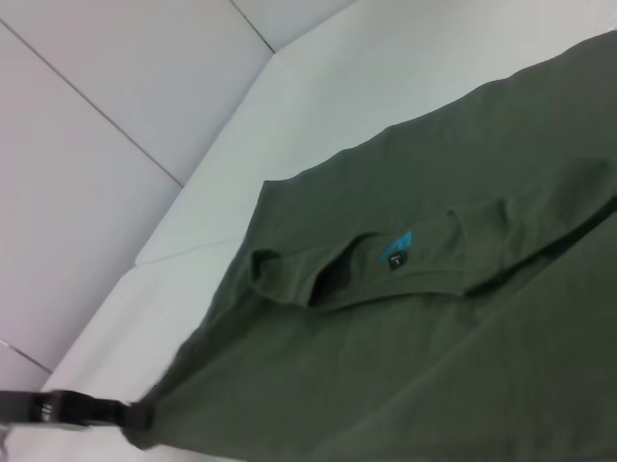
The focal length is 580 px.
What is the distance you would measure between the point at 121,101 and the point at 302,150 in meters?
0.464

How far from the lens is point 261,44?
1.337m

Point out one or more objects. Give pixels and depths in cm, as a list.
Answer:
- shirt [433,338]: 39.0 cm
- label [396,245]: 48.9 cm

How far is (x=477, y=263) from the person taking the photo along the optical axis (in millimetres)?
407

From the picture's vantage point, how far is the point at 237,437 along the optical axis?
0.458 metres

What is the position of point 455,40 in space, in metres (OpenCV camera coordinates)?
(0.174, -0.236, 0.721)

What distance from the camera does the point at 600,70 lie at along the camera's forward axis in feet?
1.577

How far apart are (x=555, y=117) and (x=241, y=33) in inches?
37.88

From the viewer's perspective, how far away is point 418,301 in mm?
421

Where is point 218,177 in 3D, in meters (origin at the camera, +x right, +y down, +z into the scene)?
(-0.167, -0.098, 1.022)

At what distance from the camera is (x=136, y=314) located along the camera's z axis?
0.842m

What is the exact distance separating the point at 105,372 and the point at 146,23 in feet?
2.303

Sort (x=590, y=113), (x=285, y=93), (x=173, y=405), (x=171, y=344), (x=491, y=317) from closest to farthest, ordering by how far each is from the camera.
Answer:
(x=491, y=317) < (x=590, y=113) < (x=173, y=405) < (x=171, y=344) < (x=285, y=93)

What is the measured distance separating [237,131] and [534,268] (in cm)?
84.6

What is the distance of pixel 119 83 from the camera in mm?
1103

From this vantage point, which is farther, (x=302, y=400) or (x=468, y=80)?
(x=468, y=80)

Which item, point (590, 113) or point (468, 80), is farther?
point (468, 80)

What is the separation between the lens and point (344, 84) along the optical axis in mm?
896
